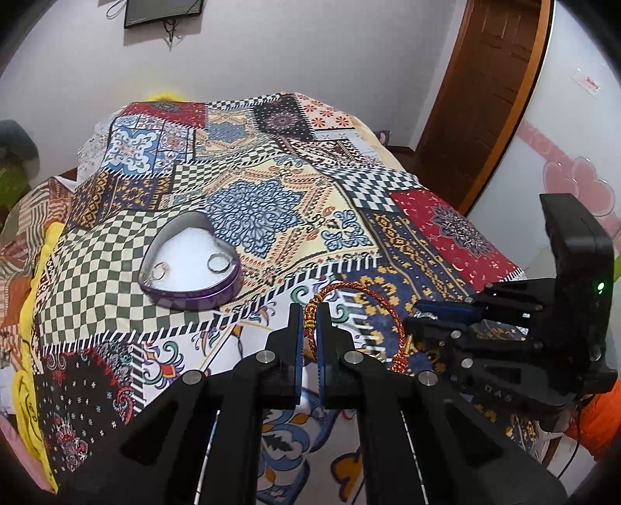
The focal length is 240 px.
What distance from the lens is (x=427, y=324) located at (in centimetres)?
15.3

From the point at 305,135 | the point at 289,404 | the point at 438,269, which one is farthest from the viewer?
the point at 305,135

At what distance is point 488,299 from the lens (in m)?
0.148

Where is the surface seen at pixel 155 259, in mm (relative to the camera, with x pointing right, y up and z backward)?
(-154, -9, -200)

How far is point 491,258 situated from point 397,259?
0.581 feet

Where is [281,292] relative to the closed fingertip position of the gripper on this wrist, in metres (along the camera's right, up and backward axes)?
(-0.024, 0.000, -0.064)

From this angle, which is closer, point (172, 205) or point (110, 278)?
point (110, 278)

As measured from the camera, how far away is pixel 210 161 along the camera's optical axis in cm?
42.8

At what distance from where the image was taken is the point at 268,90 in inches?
46.09

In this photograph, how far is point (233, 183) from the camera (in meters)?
0.313

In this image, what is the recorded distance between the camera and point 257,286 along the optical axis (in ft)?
0.709

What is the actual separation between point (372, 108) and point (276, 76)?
819 mm

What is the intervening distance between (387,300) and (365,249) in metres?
0.062

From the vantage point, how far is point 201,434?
0.162ft

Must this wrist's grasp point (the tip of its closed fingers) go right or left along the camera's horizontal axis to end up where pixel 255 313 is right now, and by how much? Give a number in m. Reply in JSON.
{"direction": "left", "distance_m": 0.046}

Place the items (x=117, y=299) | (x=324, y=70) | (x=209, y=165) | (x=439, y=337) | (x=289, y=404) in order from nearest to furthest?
1. (x=289, y=404)
2. (x=439, y=337)
3. (x=117, y=299)
4. (x=209, y=165)
5. (x=324, y=70)

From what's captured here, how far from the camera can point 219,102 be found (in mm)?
616

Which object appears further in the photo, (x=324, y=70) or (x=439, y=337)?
(x=324, y=70)

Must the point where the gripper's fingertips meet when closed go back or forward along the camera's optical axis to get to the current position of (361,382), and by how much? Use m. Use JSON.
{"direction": "back", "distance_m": 0.062}

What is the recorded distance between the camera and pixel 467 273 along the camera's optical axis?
0.239 meters

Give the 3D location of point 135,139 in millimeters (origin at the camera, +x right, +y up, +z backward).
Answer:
(-365, 230, -356)

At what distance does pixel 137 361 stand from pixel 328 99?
5.530ft

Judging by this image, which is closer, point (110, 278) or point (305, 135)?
point (110, 278)

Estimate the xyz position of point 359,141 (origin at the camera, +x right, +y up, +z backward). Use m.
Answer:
(0.132, 0.295, -0.592)

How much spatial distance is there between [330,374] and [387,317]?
0.117 metres

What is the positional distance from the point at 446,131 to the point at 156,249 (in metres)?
2.142

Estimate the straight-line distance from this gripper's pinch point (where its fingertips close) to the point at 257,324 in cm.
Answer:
6.9
